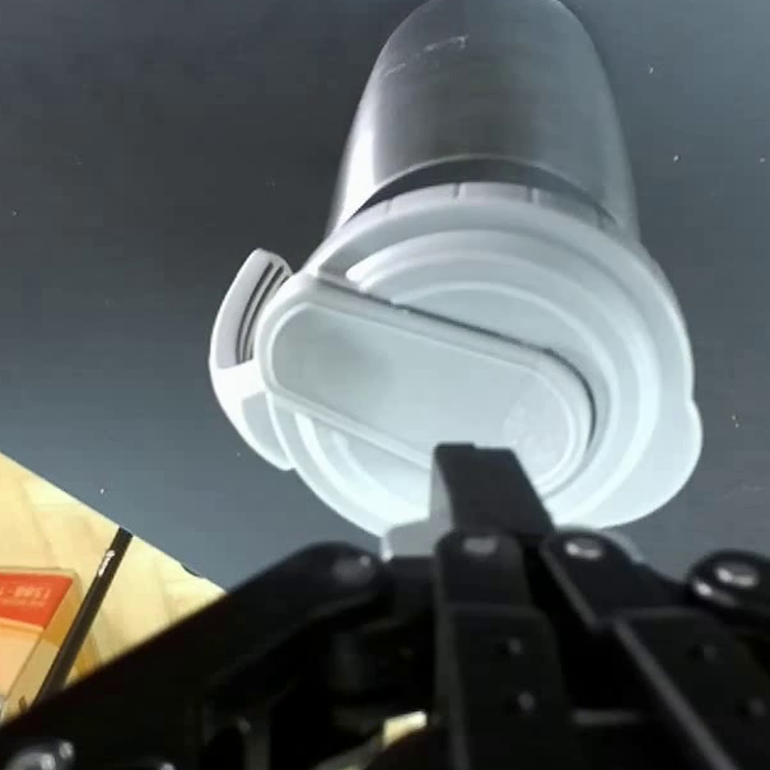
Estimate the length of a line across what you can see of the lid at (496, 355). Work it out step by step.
Real size: about 8.6 cm
Edge pixels: (254, 363), (689, 350)
Apparent size = sqrt((689 - 254)^2 + (363 - 350)^2) = 435 px
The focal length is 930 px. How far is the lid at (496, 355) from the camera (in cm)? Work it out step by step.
Distance = focal length * real size / apparent size = 930 * 8.6 / 435 = 18.4 cm
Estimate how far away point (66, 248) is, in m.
0.47
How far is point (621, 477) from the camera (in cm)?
19.4
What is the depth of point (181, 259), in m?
0.46
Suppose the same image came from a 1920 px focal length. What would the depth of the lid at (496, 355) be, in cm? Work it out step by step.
Distance = focal length * real size / apparent size = 1920 * 8.6 / 435 = 38.0 cm
